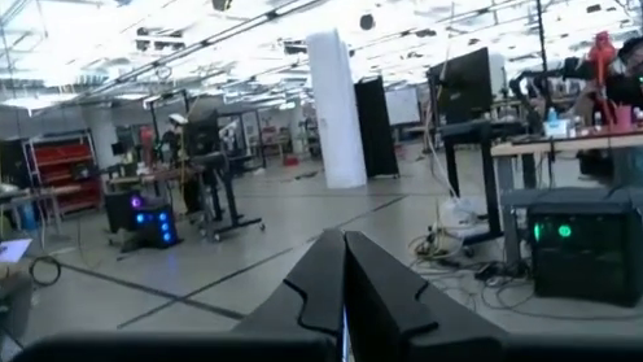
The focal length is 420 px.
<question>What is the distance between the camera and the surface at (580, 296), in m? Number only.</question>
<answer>2.44</answer>
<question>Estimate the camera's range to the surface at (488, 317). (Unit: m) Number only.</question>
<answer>2.37</answer>
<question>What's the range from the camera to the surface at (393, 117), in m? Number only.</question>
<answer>6.27</answer>
